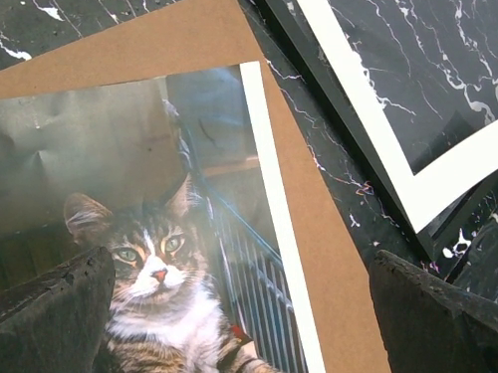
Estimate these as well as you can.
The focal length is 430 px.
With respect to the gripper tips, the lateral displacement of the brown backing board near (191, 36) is 41 mm to the left.
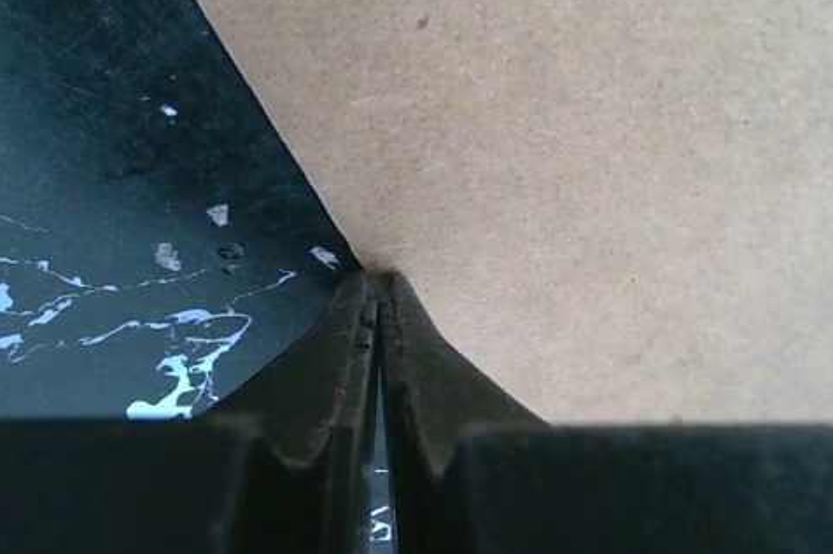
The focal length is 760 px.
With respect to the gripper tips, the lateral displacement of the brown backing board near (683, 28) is 52 mm to the right.
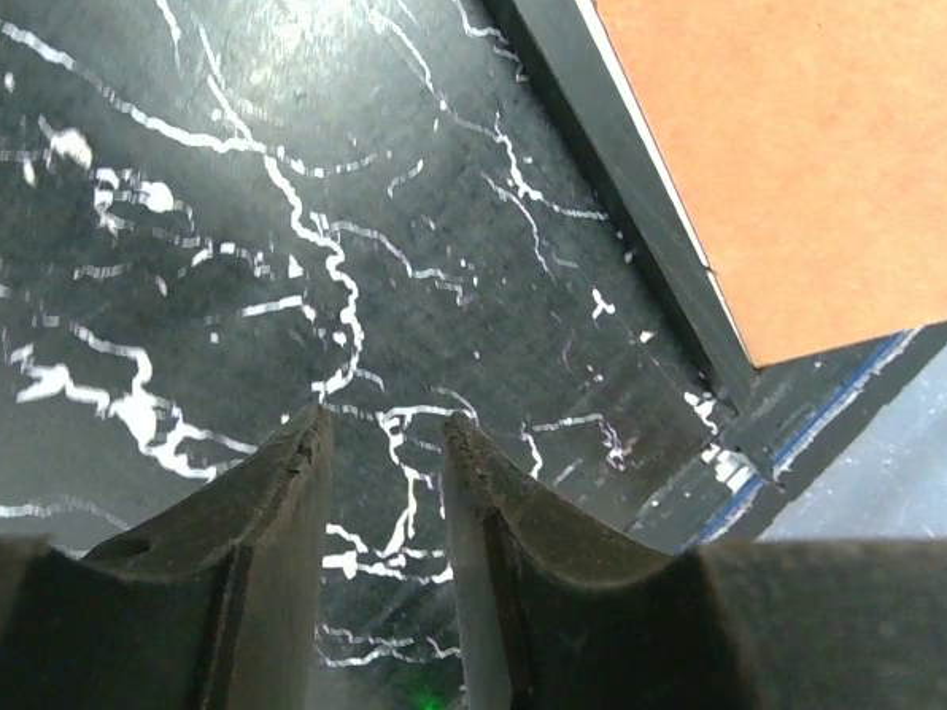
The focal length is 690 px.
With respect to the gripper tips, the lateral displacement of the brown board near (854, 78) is 135 mm to the right.
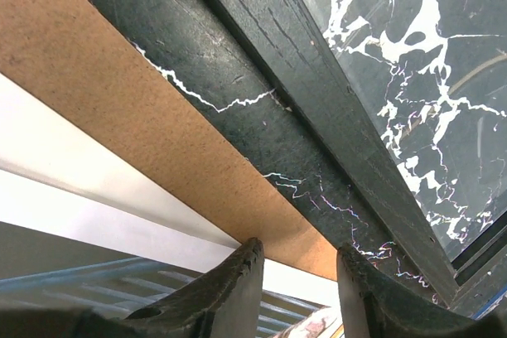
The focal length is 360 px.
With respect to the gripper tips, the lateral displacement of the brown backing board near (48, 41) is 58 mm to the left.
